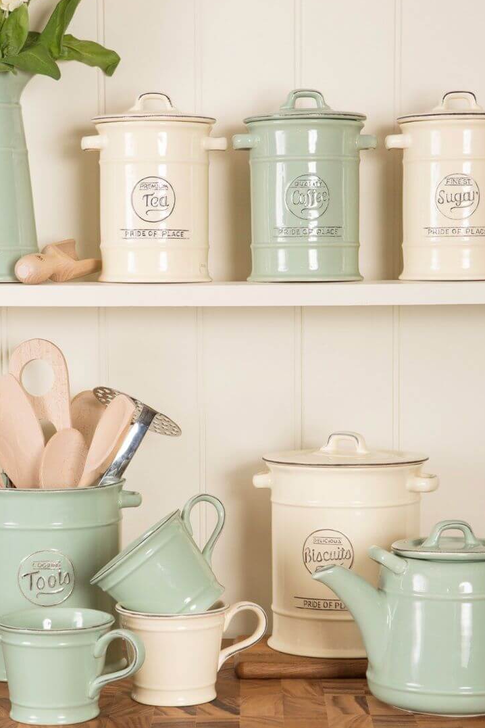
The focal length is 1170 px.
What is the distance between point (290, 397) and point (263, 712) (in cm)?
47

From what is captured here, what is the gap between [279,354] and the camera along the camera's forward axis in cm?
151

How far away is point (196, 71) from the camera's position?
149 centimetres

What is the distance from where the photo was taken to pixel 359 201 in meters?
1.41

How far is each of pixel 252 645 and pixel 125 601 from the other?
22 cm

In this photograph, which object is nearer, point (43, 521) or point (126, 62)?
point (43, 521)

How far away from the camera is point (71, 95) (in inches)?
58.7

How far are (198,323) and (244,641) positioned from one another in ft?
1.44

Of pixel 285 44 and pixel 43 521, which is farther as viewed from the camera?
pixel 285 44

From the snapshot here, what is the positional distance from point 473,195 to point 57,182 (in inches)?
20.5

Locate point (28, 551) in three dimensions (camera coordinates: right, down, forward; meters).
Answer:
(-0.23, 0.20, 1.25)

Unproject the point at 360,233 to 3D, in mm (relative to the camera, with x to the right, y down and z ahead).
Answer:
(149, -164, 1492)

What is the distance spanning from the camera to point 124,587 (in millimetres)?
1188

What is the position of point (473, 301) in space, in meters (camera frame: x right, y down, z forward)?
(0.26, -0.07, 1.33)

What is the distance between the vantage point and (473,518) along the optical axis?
151cm

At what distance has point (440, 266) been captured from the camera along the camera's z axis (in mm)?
1346

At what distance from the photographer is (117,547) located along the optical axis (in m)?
1.31

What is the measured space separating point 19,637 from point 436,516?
0.62 m

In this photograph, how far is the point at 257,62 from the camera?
4.91 ft

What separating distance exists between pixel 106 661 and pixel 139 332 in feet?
1.44
